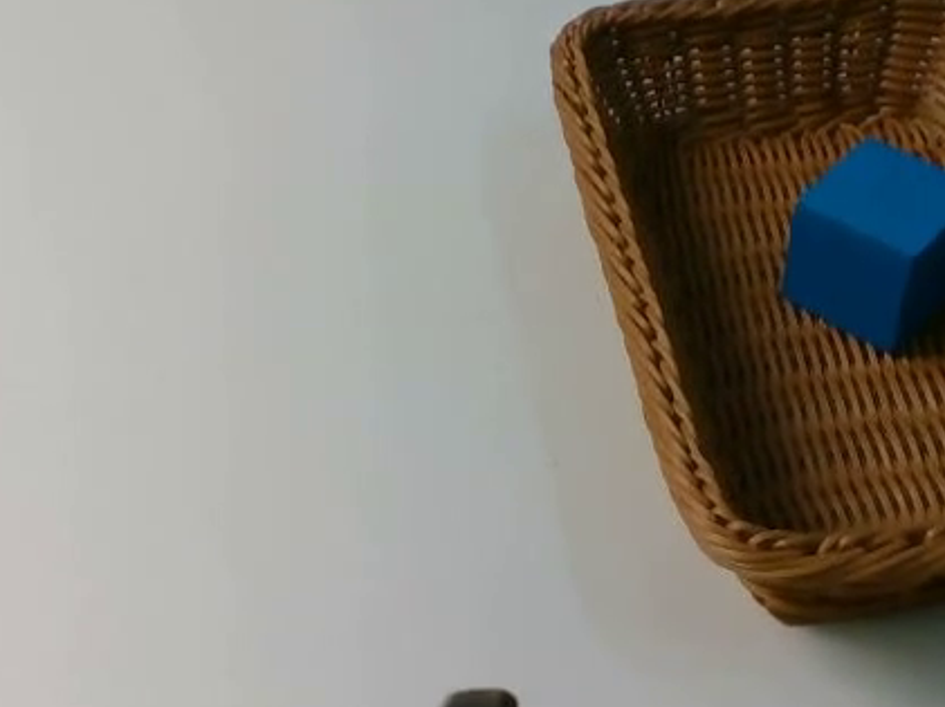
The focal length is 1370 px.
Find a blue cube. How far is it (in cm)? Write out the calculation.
Pixel: (883, 230)
Opposite edges: (838, 328), (919, 158)
Size in pixels = sqrt((919 - 838)^2 + (328 - 158)^2) = 188 px
Physical size: about 7.1 cm
Depth = focal length * physical size / size in pixels = 1370 * 7.1 / 188 = 51.7 cm
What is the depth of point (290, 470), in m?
0.511
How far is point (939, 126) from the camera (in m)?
0.617
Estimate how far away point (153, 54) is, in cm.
68.7
